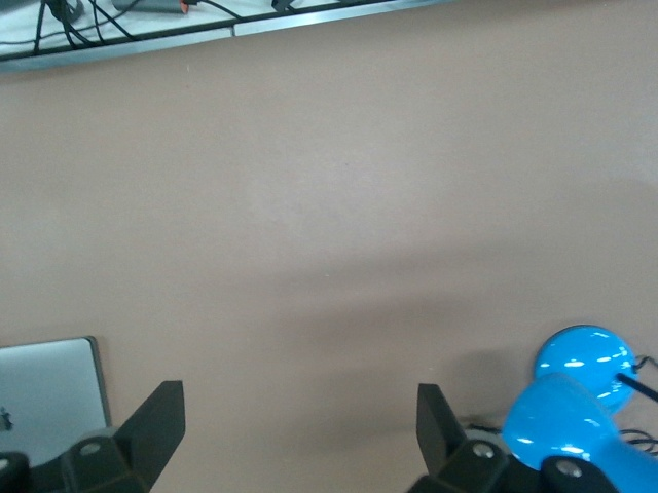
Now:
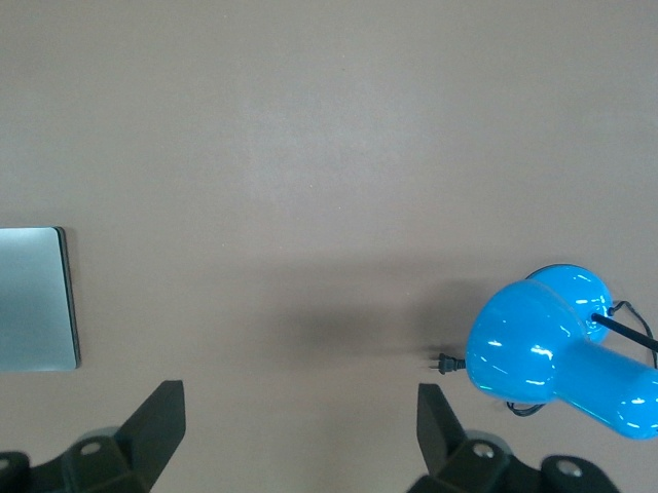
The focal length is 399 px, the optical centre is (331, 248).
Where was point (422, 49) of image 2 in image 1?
[418, 138]
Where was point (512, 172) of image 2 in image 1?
[519, 242]
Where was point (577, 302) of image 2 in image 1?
[599, 360]
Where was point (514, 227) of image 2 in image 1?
[528, 294]
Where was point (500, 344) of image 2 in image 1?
[531, 441]
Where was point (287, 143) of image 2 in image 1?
[300, 237]
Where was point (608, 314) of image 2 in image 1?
[632, 373]
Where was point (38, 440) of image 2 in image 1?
out of view
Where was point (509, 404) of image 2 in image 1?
hidden
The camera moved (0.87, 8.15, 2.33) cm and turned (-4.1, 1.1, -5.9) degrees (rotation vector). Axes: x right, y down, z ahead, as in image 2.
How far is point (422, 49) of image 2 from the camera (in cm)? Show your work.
Match in image 1: (418, 138)
Lens distortion: small
Corrected for the turn = (418, 138) rotated by (4.1, -1.1, 5.9) degrees = (424, 117)
Shift in y = 117 - 49 = 68 px
Pixels from centre = 117 - 248 = -131 px
Depth = (focal length * move down - pixels from centre * move ahead) / shift = (399 * 8.15 - (-131) * 2.33) / 68 = (3251.85 - (-305.23)) / 68 = 3557.08 / 68 = 52.3 cm
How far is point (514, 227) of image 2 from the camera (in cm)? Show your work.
Match in image 1: (528, 294)
Lens distortion: small
Corrected for the turn = (528, 294) rotated by (4.1, -1.1, 5.9) degrees = (513, 284)
Shift in y = 284 - 227 = 57 px
Pixels from centre = 284 - 248 = 36 px
Depth = (focal length * move down - pixels from centre * move ahead) / shift = (399 * 8.15 - 36 * 2.33) / 57 = (3251.85 - 83.88) / 57 = 3167.97 / 57 = 55.6 cm
